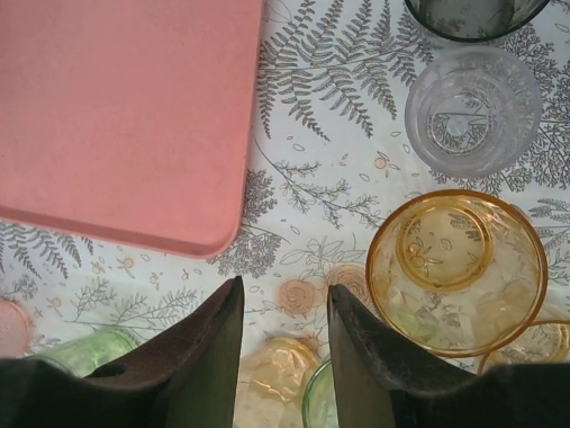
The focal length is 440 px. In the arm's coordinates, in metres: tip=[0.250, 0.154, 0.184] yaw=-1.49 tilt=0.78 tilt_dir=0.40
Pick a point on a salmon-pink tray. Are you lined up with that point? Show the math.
Salmon-pink tray: pixel (106, 78)
Spot straight below the gripper: (360, 231)
Error right in the image ≈ -0.200 m
Error up in the image ≈ 0.114 m
Image right, in the arm's axes = (cos(yaw), sin(yaw)) = (cos(-1.49), sin(-1.49)) = (0.081, -0.997)
Image up, in the arm's axes = (-sin(yaw), cos(yaw)) = (0.997, 0.081)
Move = error right × image right + error up × image up = -0.200 × (0.081, -0.997) + 0.114 × (0.997, 0.081) = (0.097, 0.209) m
Goal = tip + move = (0.250, 0.154) + (0.097, 0.209) = (0.347, 0.363) m
Length of the move = √(0.097² + 0.209²) = 0.230 m
Lined up (within 0.02 m)? 0.230 ≥ 0.02, so no
